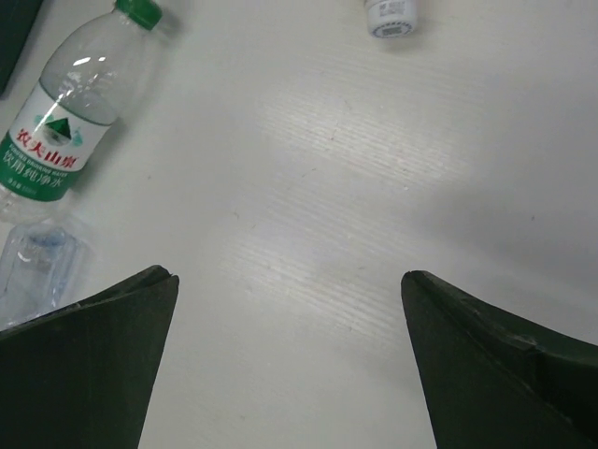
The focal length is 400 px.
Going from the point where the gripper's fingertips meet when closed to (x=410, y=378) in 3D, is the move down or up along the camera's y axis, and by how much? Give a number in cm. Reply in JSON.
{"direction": "down", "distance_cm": 9.3}

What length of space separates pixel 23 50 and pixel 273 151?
28.9 centimetres

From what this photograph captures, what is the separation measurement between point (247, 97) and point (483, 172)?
0.182 meters

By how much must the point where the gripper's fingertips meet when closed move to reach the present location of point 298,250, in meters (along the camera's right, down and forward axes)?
(0.004, 0.002, 0.162)

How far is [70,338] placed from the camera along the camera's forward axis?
0.080 meters

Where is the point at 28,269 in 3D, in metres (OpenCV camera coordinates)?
(-0.246, 0.041, 0.360)

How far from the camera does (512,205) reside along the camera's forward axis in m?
0.261

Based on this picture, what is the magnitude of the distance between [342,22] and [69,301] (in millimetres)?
356

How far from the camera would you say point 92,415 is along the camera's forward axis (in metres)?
0.088

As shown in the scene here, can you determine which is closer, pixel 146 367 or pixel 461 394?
pixel 461 394

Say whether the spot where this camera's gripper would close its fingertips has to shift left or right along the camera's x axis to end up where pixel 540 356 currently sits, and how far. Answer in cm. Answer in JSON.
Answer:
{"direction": "right", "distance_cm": 4.5}

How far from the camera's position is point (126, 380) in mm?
105

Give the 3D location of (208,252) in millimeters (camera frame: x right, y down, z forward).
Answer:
(-76, 23, 338)

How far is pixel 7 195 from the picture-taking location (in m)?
0.336

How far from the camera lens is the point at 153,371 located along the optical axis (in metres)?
0.128

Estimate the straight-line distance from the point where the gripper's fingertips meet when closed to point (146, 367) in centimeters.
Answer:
5.7

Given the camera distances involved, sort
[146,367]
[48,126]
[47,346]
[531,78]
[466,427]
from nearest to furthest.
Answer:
[47,346], [466,427], [146,367], [531,78], [48,126]

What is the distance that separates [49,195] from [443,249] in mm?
329

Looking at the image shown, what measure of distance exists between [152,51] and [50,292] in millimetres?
244

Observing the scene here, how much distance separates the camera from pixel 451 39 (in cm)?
26.5

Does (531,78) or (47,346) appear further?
(531,78)

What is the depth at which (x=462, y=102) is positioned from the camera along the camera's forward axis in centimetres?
26.6

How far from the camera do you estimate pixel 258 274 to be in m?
0.324

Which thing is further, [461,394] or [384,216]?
[384,216]

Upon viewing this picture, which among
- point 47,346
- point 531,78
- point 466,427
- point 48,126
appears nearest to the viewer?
point 47,346

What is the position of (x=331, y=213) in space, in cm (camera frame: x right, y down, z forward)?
(2.4, -0.8, 30.1)

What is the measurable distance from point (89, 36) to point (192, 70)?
80 mm
